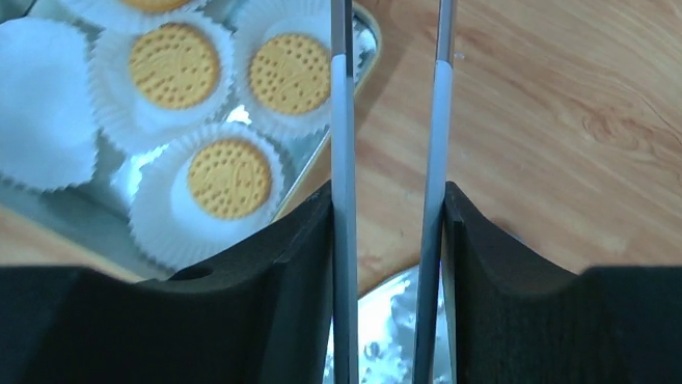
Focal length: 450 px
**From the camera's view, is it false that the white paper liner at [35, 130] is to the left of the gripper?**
No.

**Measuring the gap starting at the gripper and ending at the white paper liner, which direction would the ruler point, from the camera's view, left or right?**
Left.

